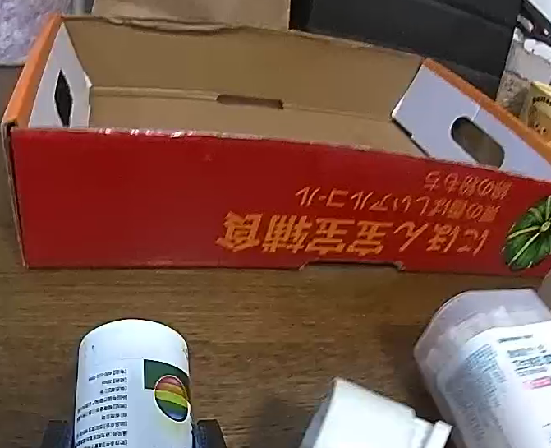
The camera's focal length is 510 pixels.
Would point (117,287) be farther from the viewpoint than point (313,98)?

Nope.

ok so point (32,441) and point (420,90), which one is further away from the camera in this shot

Point (420,90).

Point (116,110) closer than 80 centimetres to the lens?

Yep.

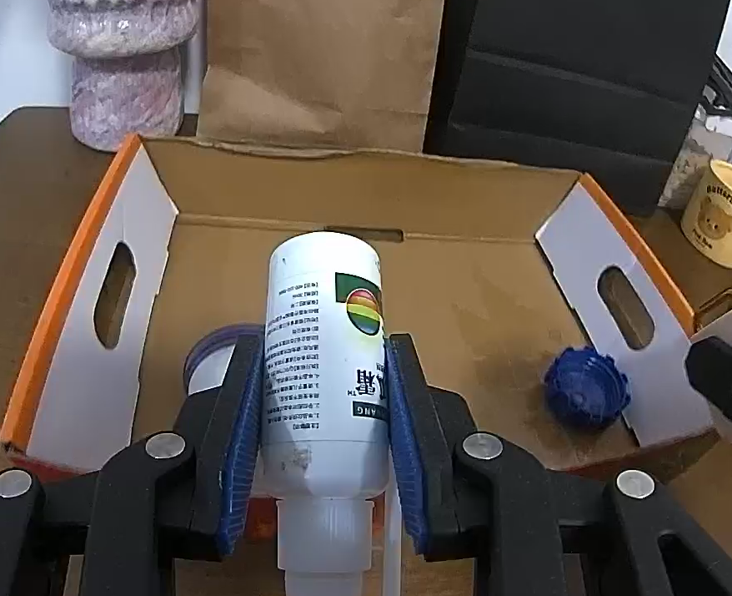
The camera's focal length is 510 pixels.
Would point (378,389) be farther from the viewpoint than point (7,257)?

Nope.

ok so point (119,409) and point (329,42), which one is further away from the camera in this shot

Point (329,42).

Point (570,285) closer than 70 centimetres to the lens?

Yep.

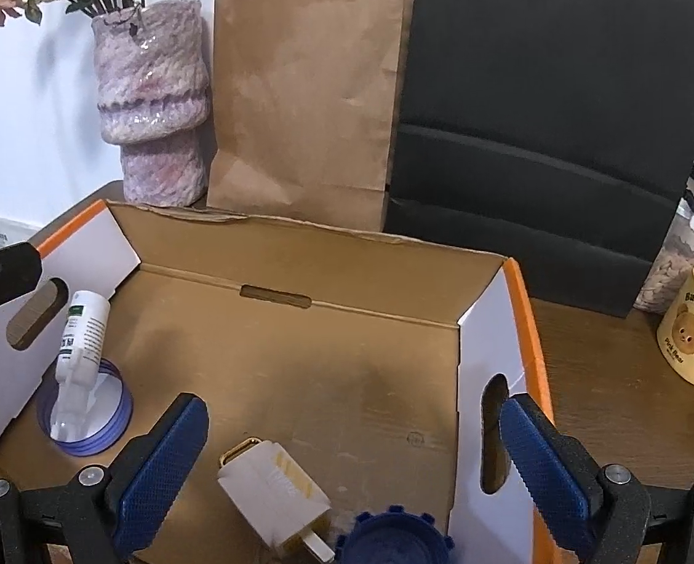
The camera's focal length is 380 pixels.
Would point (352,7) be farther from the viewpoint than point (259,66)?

Nope.

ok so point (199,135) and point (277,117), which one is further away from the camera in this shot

Point (199,135).

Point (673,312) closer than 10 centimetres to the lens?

Nope.

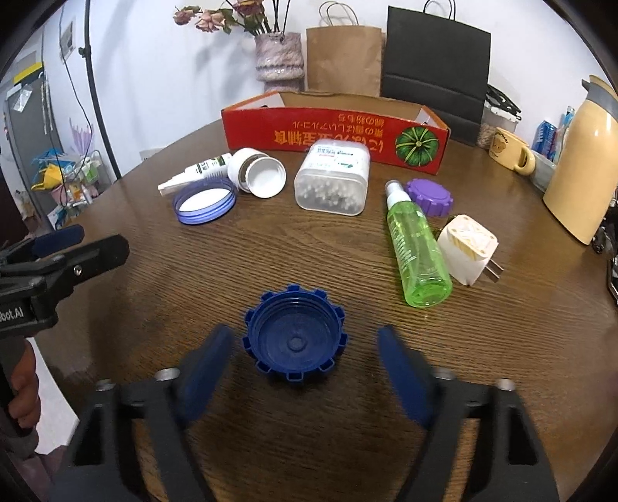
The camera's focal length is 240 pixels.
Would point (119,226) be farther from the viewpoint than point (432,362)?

Yep.

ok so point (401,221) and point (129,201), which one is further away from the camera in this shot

Point (129,201).

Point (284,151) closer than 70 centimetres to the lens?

Yep.

